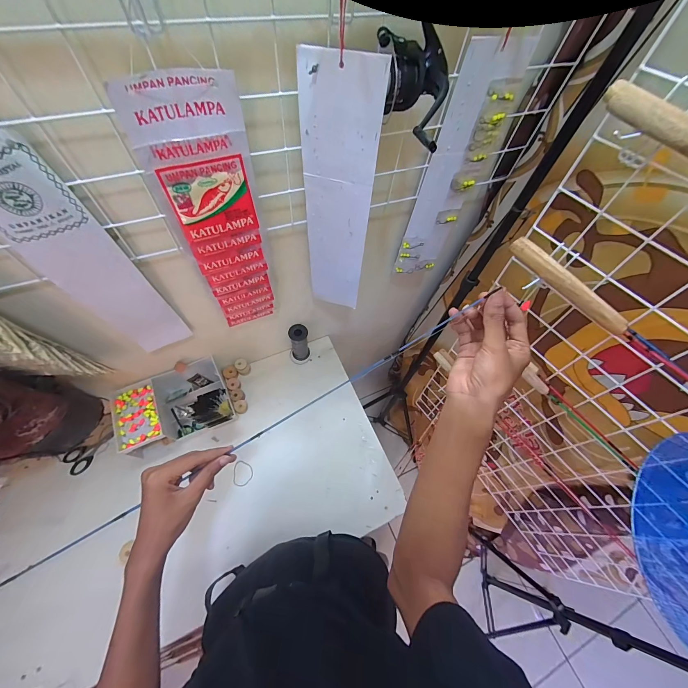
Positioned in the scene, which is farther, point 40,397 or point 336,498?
point 336,498

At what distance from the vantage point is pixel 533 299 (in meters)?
0.62

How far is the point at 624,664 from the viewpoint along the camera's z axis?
104.0cm

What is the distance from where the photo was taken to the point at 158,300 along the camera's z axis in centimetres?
50.4

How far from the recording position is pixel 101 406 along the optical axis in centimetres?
62.6

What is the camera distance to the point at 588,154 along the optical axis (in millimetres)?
490

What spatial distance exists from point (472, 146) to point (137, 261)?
0.54 metres

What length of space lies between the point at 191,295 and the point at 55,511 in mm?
570

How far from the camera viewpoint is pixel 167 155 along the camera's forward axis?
0.33 metres

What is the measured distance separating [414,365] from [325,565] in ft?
1.88

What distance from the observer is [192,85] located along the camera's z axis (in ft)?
0.98

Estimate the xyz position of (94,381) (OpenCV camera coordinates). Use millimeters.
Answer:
(-527, 78, 627)

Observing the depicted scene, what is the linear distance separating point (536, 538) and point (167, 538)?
3.000 ft

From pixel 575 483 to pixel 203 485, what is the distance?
2.376 ft

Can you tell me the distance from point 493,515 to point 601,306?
0.95m

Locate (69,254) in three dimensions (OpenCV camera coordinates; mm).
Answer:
(-343, -112, 371)

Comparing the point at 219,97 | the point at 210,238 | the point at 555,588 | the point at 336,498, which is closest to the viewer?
the point at 219,97

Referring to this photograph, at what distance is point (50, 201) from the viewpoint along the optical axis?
320 mm

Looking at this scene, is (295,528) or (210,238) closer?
(210,238)

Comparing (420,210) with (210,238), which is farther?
(420,210)

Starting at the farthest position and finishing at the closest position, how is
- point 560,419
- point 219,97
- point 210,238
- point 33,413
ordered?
point 560,419 → point 33,413 → point 210,238 → point 219,97

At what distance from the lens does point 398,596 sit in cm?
35.3

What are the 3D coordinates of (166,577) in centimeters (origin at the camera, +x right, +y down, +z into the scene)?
(-35.2, 46.5, 59.0)
